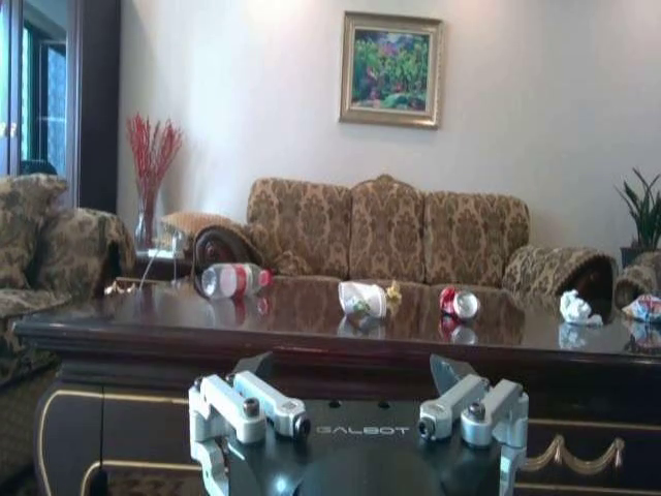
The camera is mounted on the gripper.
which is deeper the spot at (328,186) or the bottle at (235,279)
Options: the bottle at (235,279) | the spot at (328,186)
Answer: the spot at (328,186)
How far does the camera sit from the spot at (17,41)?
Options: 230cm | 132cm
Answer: 230cm
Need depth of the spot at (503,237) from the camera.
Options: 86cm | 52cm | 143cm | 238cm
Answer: 238cm
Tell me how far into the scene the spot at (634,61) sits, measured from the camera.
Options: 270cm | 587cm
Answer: 270cm
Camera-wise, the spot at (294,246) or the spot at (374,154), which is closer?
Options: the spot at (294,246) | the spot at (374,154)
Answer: the spot at (294,246)
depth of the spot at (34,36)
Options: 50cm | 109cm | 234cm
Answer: 234cm
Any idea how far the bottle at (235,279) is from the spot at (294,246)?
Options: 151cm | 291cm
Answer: 151cm
